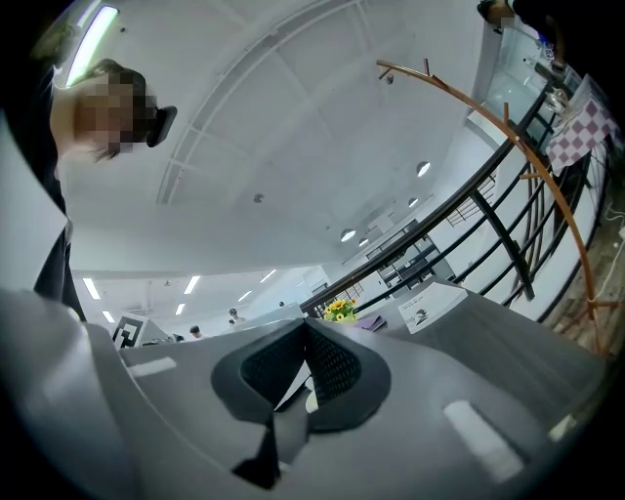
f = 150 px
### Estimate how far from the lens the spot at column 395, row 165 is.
409 centimeters

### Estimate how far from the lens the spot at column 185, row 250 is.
191 centimeters

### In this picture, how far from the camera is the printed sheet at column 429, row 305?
37 centimeters

